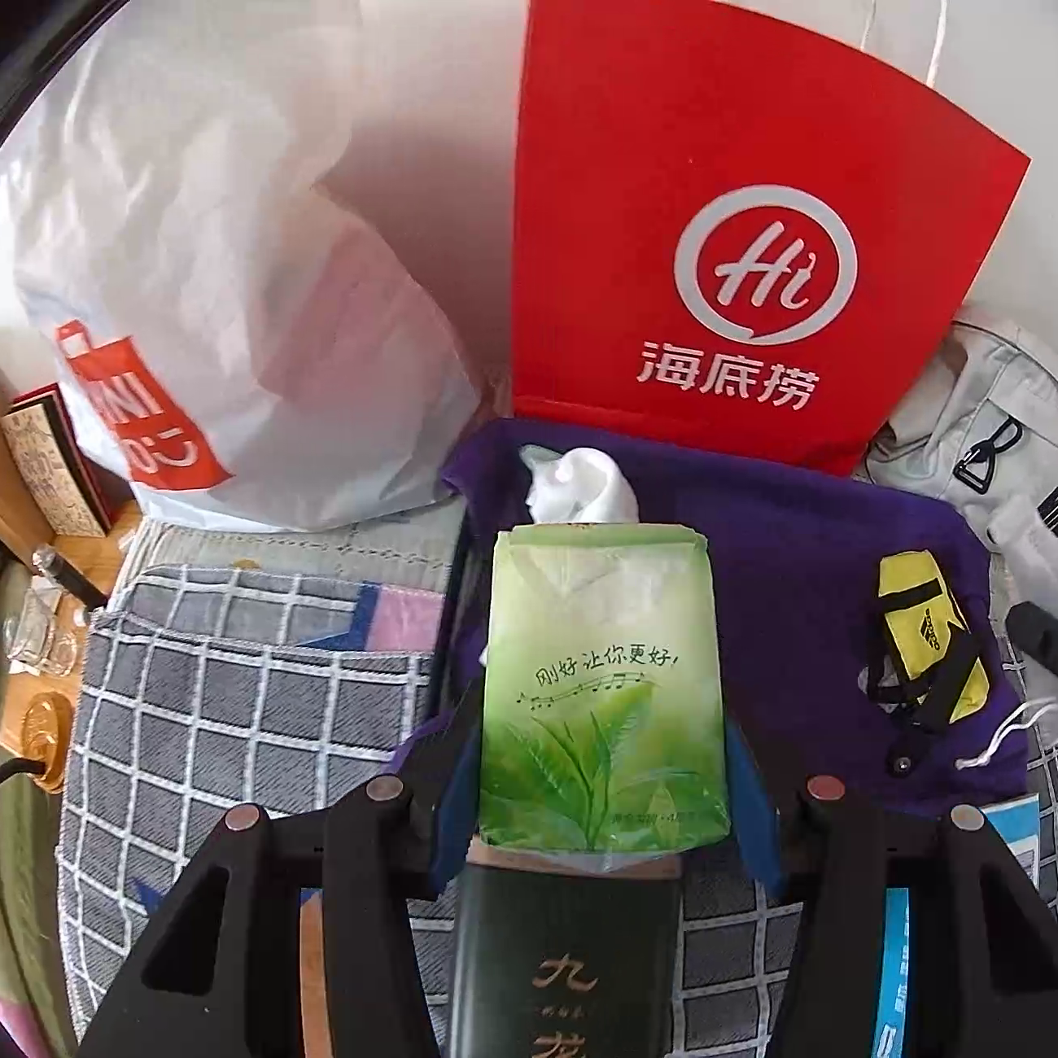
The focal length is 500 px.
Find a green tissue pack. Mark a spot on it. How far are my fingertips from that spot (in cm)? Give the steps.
Where the fingertips would meet: at (601, 696), depth ≈ 13.1 cm
Green tissue pack: at (603, 706), depth ≈ 9.9 cm
Ahead = object depth - fingertip depth = 9.9 - 13.1 = -3.2 cm
Right of the fingertips ≈ 0.0 cm
Down from the fingertips ≈ -0.6 cm
Straight-line distance = sqrt(ahead^2 + right^2 + down^2) = sqrt((-3.2)^2 + 0.0^2 + (-0.6)^2) = 3.3 cm
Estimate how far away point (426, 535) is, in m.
0.27
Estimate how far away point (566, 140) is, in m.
0.14
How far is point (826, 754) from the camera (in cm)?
23.5
